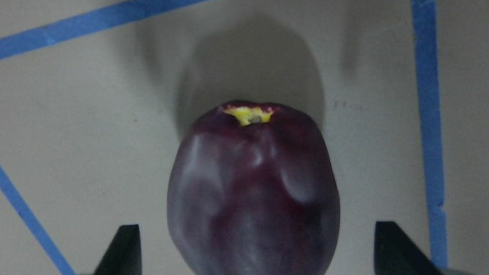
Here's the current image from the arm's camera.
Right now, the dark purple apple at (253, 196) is 0.9 in from the gripper tips.
